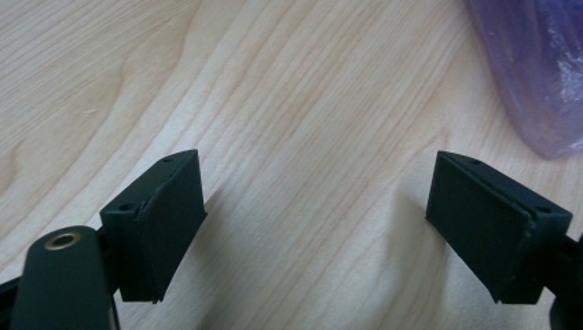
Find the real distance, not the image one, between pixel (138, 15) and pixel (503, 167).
about 0.176 m
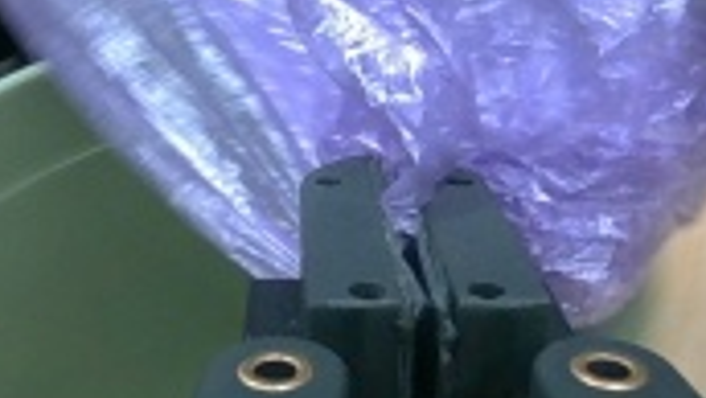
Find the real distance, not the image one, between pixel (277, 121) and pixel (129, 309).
about 0.169 m
